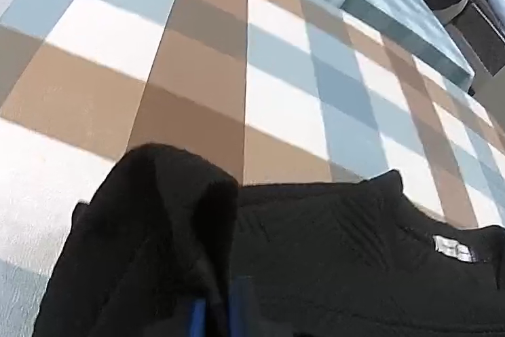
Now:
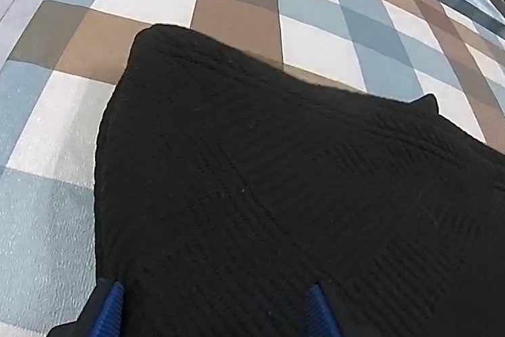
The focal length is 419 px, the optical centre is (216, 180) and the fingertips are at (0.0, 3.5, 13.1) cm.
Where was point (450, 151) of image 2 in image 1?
[408, 232]
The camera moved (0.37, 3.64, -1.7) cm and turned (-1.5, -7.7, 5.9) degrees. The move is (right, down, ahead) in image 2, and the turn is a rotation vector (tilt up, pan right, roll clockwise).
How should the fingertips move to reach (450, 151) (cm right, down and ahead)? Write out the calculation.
Same point in image 1: (408, 232)
Lens distortion: too large to triangulate
Depth by eye ≈ 27.9 cm
Right of the camera ≈ 17.6 cm
Down from the camera ≈ -2.2 cm
From the fingertips = (right, down, depth) - fingertips = (17.6, -2.2, 27.9) - (0.0, 3.5, 13.1) = (17.6, -5.7, 14.8) cm
Between the fingers? no
